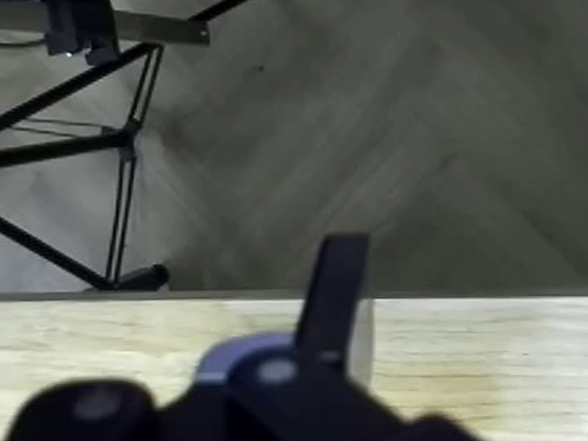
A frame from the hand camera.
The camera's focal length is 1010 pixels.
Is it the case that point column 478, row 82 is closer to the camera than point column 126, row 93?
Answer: yes
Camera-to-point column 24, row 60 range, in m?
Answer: I'd say 1.59 m.
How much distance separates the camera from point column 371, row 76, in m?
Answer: Roughly 1.37 m from the viewpoint.
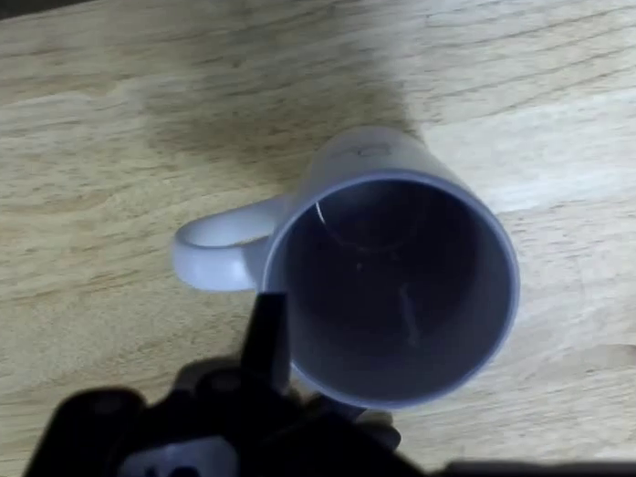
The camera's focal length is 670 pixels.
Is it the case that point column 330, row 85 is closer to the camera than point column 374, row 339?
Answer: no
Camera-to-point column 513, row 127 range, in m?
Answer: I'd say 0.32 m.
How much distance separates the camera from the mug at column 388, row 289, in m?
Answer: Roughly 0.30 m from the viewpoint.
